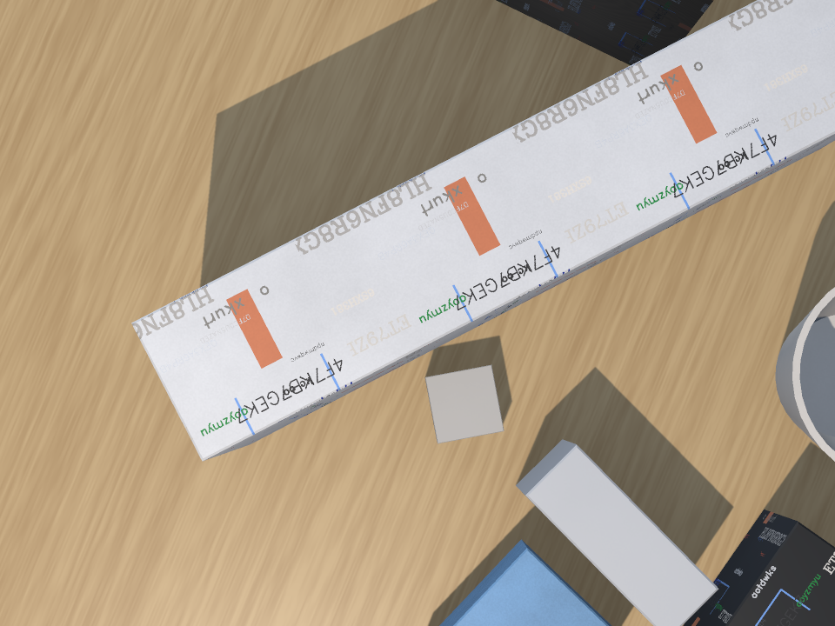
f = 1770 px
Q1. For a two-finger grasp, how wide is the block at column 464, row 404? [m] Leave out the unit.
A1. 0.029

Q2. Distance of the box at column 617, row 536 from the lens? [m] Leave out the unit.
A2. 0.732

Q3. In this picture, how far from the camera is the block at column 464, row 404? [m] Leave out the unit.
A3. 0.778

